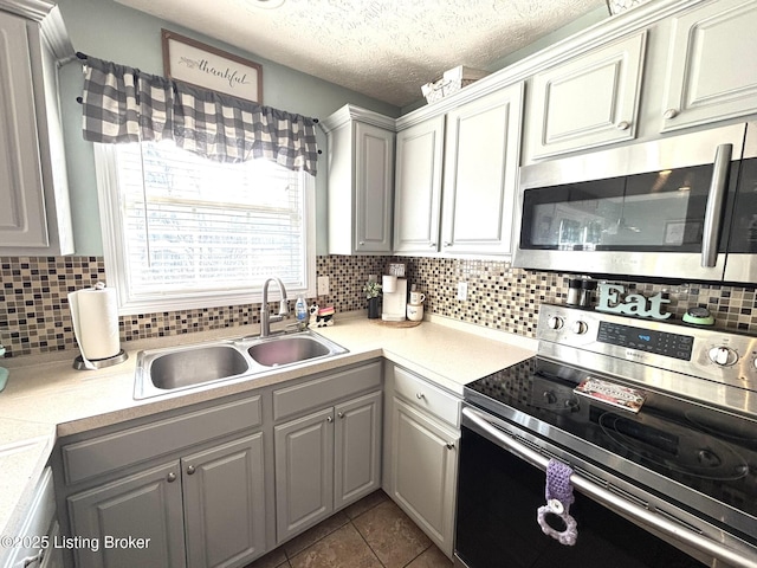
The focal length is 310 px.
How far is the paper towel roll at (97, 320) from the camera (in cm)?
126.8
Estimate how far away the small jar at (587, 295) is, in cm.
138.9
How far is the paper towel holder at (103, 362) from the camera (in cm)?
129.5
